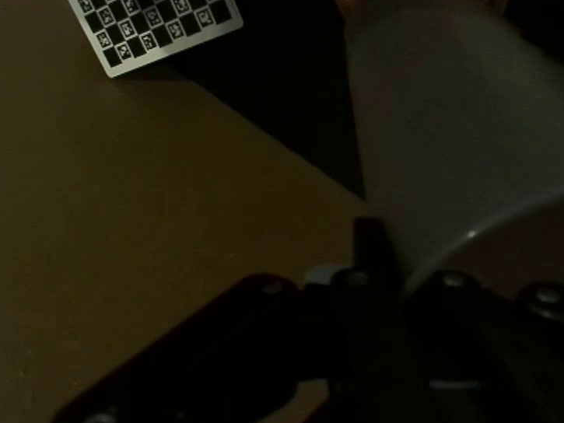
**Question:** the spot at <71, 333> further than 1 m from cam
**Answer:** No

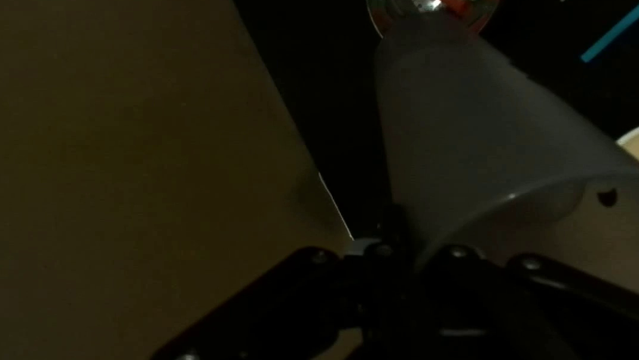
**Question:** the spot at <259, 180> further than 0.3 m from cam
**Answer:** Yes

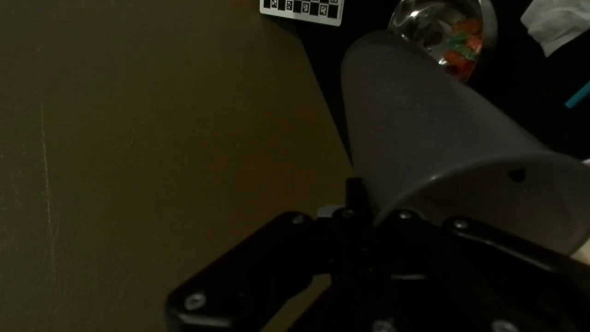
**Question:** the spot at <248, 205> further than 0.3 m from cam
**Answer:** Yes

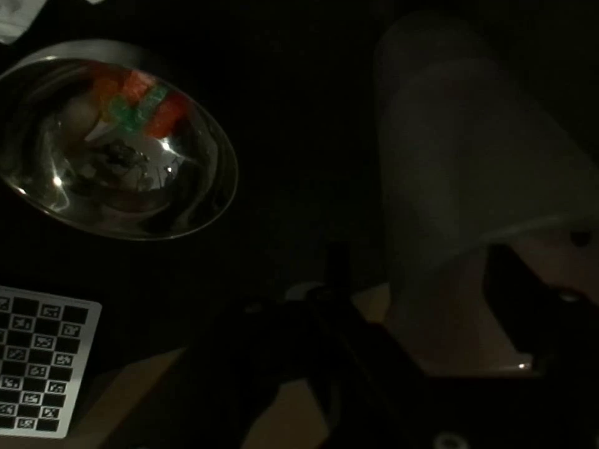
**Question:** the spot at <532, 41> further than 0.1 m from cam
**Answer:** Yes

